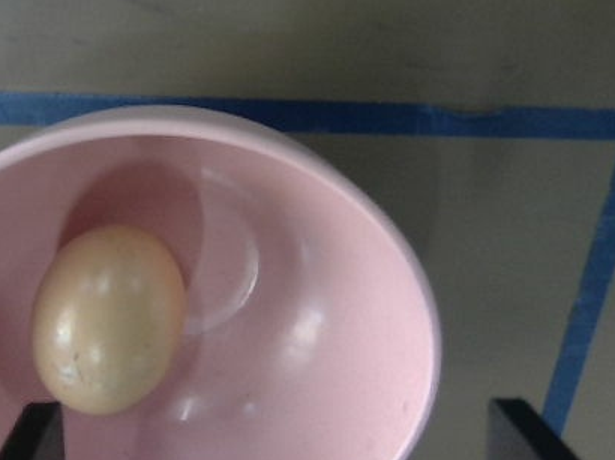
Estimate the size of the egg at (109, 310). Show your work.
Real size ≈ 5.3 cm
Endpoints: (85, 410), (131, 226)
Size in the image = sqrt((131 - 85)^2 + (410 - 226)^2) = 190 px
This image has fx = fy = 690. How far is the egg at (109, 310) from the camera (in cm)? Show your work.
Distance = focal length * real size / size in the image = 690 * 5.3 / 190 = 19.2 cm
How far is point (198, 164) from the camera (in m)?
0.19
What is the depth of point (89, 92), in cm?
19.3
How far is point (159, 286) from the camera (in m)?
0.19
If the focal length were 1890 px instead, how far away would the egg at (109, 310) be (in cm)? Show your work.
Distance = focal length * real size / size in the image = 1890 * 5.3 / 190 = 52.7 cm
